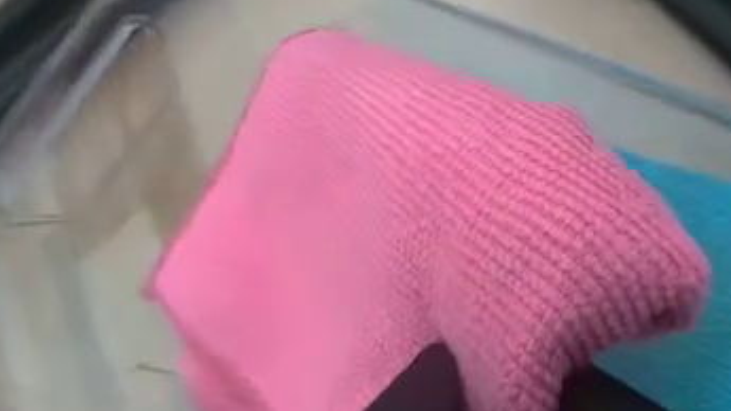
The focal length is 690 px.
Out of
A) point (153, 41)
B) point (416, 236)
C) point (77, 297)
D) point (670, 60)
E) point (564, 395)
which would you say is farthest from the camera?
point (153, 41)

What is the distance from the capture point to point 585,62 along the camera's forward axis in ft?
0.822

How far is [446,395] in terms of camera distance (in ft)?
0.270

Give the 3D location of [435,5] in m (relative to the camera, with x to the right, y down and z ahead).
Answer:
(0.030, -0.084, 0.293)

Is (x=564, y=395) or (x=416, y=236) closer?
(x=564, y=395)

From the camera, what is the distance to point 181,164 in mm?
328

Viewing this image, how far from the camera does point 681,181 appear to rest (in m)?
0.140

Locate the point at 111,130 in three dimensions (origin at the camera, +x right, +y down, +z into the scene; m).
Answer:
(-0.127, -0.037, 0.362)

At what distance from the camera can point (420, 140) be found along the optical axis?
4.76 inches

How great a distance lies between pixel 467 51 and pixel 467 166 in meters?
0.179

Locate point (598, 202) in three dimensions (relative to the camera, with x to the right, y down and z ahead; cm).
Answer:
(3.2, 0.0, 9.1)

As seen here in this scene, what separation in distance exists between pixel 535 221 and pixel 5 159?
1.228ft

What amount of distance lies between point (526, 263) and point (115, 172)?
11.66 inches

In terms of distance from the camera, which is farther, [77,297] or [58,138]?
[58,138]

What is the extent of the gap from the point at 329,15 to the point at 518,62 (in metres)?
0.098

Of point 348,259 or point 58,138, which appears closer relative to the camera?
point 348,259

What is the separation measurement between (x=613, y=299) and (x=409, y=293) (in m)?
0.039

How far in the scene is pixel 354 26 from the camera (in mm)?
310

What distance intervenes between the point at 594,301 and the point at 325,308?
66 mm

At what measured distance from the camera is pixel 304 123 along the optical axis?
155 mm

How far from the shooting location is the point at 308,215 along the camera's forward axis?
149 millimetres

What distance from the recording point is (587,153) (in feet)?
0.328

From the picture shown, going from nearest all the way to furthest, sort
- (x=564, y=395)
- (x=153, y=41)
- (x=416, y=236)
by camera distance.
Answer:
(x=564, y=395), (x=416, y=236), (x=153, y=41)
